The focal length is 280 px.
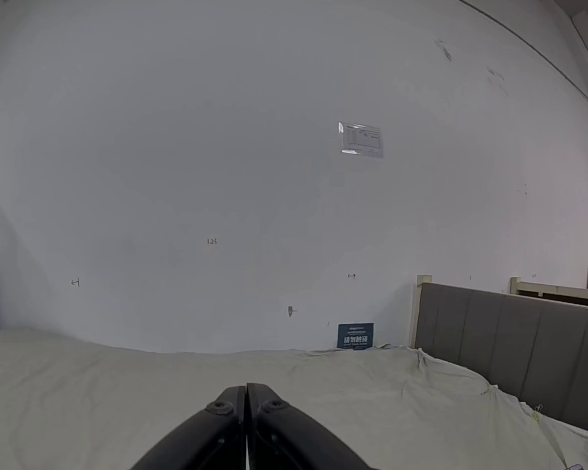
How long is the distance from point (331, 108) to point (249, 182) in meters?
0.549

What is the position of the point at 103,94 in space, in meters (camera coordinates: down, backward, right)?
(-0.731, -1.054, -0.898)

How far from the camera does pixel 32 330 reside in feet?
2.850

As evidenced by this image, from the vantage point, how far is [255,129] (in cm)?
118.9

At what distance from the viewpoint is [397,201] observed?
129.8 cm

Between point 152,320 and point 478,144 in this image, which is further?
point 478,144

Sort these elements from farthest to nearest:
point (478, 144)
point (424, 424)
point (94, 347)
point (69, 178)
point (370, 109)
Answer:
point (478, 144), point (370, 109), point (69, 178), point (94, 347), point (424, 424)

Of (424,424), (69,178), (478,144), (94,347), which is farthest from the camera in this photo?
(478,144)

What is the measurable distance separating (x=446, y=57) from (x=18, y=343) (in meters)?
2.797

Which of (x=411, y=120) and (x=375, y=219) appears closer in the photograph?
(x=375, y=219)

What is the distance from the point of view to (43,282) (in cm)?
93.7

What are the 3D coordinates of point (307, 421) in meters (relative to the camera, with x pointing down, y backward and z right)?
(0.055, -0.072, 0.006)

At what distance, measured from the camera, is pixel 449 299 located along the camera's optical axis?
970mm

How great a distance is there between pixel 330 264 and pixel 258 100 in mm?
814

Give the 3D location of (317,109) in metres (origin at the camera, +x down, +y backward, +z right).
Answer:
(-0.594, -1.257, 0.125)

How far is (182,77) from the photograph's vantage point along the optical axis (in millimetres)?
1138

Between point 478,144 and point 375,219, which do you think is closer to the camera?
point 375,219

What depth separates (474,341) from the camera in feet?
2.566

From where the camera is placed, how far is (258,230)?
45.50 inches

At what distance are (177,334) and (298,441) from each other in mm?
1155

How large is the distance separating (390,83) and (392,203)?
2.239 feet

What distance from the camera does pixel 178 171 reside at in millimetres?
1106

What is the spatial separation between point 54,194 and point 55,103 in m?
0.527
